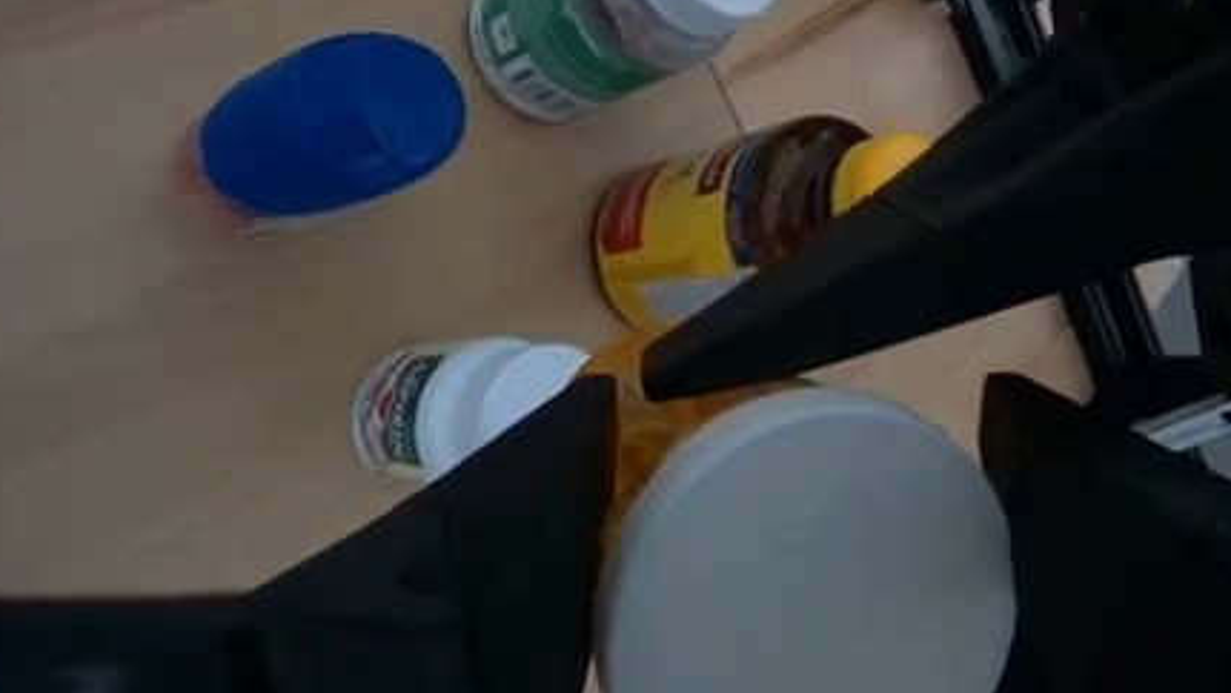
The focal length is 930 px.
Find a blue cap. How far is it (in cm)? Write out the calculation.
Location: (333, 124)
Opposite edges: (205, 166), (455, 83)
Size in the image = √((455 − 205)² + (166 − 83)²) = 263 px
Actual size ≈ 6.3 cm
Depth = focal length × actual size / size in the image = 930 × 6.3 / 263 = 22.3 cm
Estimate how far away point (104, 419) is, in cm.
25.9
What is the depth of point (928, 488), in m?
0.094
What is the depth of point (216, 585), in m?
0.273
